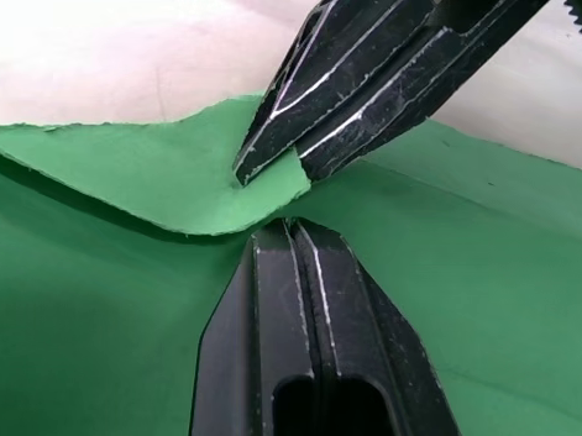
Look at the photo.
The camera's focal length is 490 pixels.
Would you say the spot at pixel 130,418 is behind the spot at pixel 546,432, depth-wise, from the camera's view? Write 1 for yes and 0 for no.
0
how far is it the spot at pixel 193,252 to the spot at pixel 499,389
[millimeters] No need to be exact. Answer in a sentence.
The distance separating the spot at pixel 193,252 and the spot at pixel 499,389 is roughly 67 mm.
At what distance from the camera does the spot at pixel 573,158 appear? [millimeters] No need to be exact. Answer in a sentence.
The estimated depth of the spot at pixel 573,158 from the camera is 161 mm.
